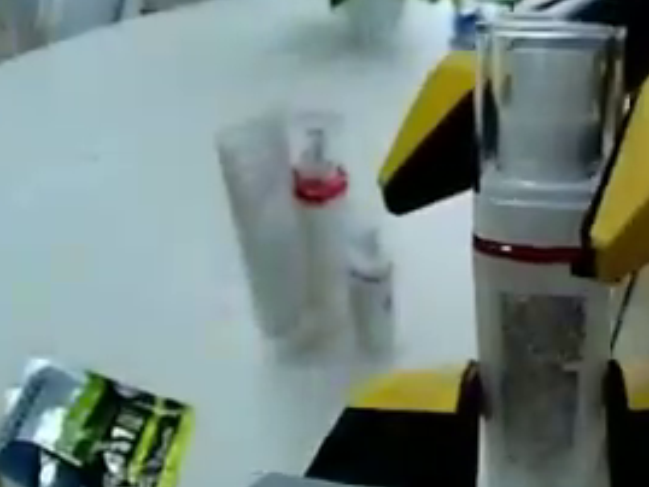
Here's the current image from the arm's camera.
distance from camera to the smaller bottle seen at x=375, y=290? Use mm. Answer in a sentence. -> From where the picture was taken, the smaller bottle seen at x=375, y=290 is about 336 mm away.
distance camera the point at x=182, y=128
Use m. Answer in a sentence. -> Relative to the camera, the point at x=182, y=128 sits at a depth of 0.684 m.
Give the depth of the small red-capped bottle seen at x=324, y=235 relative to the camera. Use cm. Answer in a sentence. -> The range from the camera to the small red-capped bottle seen at x=324, y=235 is 34.9 cm.
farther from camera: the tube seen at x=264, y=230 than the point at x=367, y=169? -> No.
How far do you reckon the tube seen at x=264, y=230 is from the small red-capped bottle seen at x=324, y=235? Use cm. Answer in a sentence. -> Going straight from the tube seen at x=264, y=230 to the small red-capped bottle seen at x=324, y=235 covers 5.2 cm.
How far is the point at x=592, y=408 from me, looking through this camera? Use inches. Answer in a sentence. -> The distance between the lens and the point at x=592, y=408 is 3.7 in.
